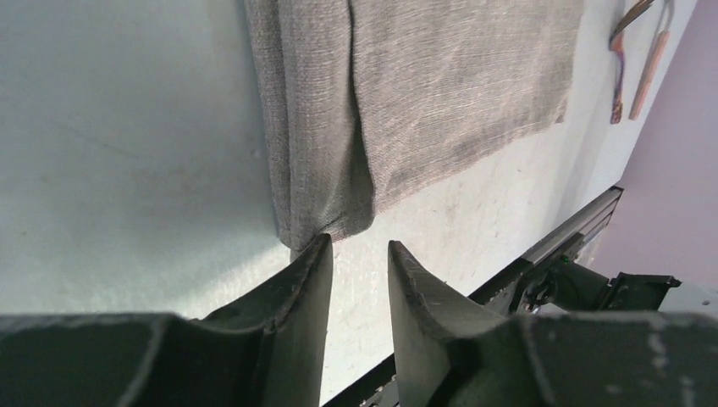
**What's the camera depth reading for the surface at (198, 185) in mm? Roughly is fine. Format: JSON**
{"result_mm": 117}

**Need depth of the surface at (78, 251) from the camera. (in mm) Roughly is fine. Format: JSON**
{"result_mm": 100}

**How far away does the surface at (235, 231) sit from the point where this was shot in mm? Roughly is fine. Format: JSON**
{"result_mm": 133}

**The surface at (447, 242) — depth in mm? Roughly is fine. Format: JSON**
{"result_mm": 258}

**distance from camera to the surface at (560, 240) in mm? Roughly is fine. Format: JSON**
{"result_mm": 490}

